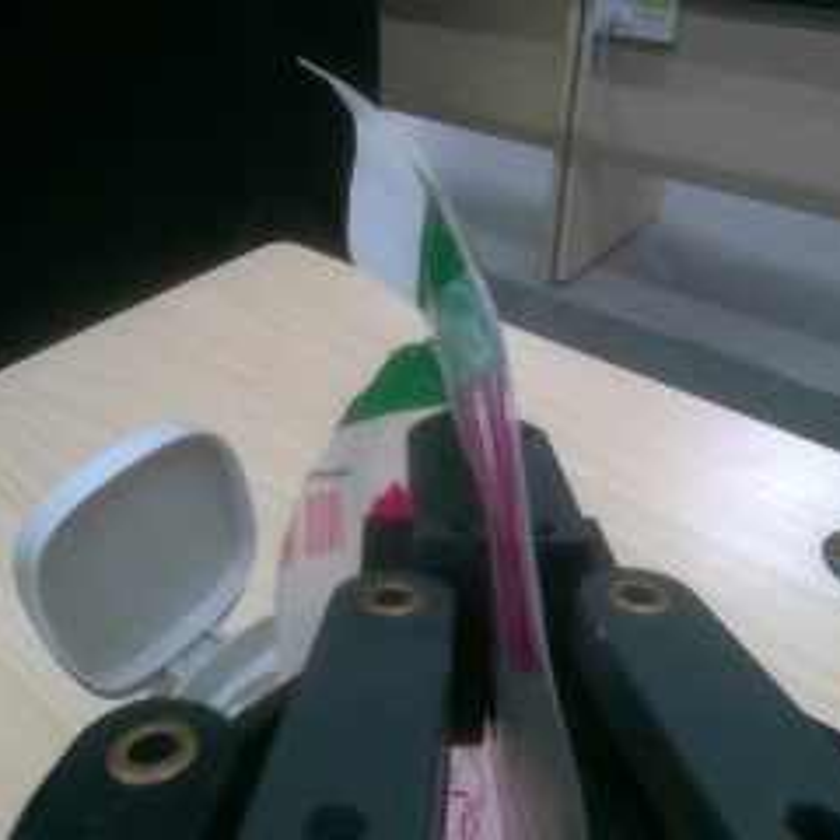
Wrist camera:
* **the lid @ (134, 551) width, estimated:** 7.6 cm
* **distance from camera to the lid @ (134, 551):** 22.4 cm
